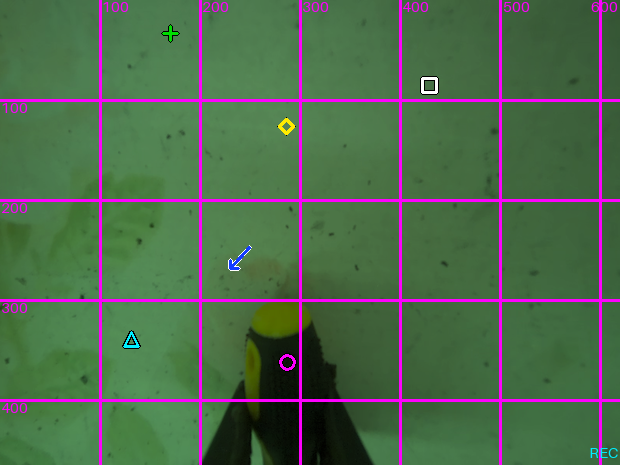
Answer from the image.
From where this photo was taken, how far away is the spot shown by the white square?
In this image, the depth of the spot shown by the white square is roughly 3.3 inches.

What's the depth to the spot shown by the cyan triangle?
The image puts the spot shown by the cyan triangle at a depth of 3.7 inches.

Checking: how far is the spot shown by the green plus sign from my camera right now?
Relative to the camera, the spot shown by the green plus sign sits at a depth of 3.2 inches.

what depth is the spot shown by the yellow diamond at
In camera coordinates, the spot shown by the yellow diamond has a depth of 3.4 inches.

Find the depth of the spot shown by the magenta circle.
Looking through the camera, the spot shown by the magenta circle is about 2.7 inches away.

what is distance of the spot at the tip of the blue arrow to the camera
The range from the camera to the spot at the tip of the blue arrow is 3.6 inches.

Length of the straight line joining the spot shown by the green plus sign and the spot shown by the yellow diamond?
Measured point to point, the spot shown by the green plus sign and the spot shown by the yellow diamond are 1.8 inches apart.

